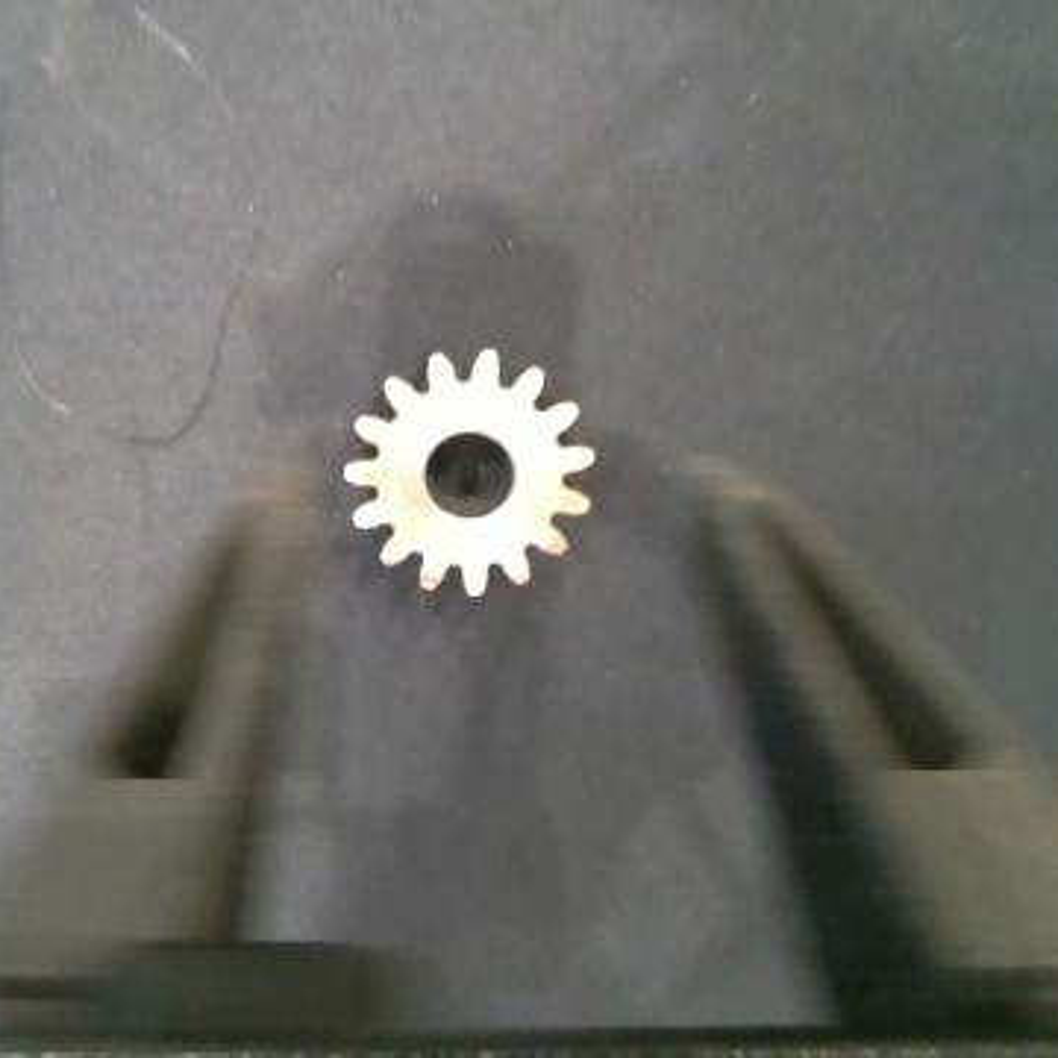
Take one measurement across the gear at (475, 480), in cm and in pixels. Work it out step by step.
True size ≈ 4.0 cm
Opposite edges: (391, 379), (530, 546)
Size in the image = √((530 - 391)² + (546 - 379)²) = 217 px
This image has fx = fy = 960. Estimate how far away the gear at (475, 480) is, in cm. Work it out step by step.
Distance from the camera = focal length · true size / size in the image = 960 · 4.0 / 217 = 17.7 cm
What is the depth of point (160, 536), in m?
0.191
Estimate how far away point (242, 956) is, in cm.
6.2
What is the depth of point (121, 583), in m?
0.193
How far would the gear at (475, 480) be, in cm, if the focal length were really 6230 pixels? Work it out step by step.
Distance from the camera = focal length · true size / size in the image = 6230 · 4.0 / 217 = 114.8 cm
